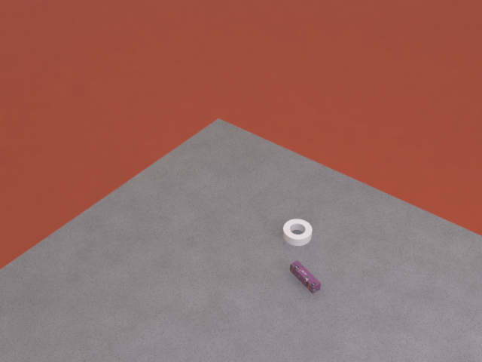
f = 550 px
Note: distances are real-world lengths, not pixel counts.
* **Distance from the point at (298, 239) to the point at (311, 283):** 116 millimeters
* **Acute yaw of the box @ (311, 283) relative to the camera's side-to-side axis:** 56 degrees
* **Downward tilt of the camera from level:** 40 degrees
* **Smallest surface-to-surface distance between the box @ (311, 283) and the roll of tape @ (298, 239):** 56 millimeters
